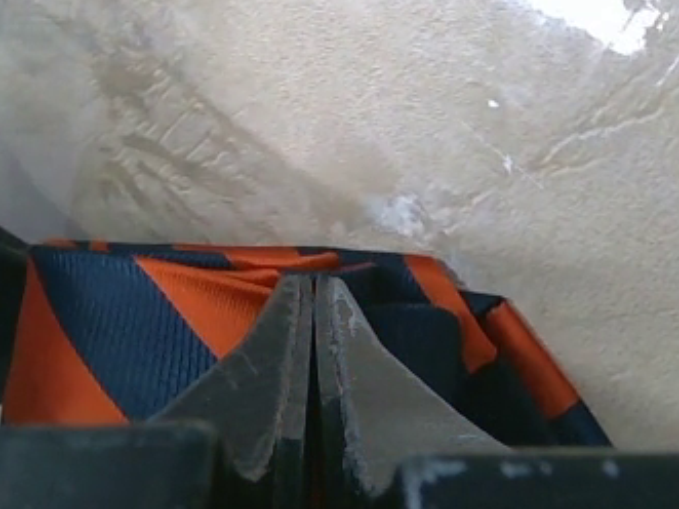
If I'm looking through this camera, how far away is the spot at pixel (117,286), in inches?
6 inches, roughly.
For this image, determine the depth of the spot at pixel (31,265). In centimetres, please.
It's roughly 16 centimetres from the lens.
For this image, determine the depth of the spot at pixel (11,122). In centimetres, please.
Estimated at 22 centimetres.
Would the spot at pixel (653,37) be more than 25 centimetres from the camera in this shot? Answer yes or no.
No.
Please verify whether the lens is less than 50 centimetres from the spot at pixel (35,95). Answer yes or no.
Yes.
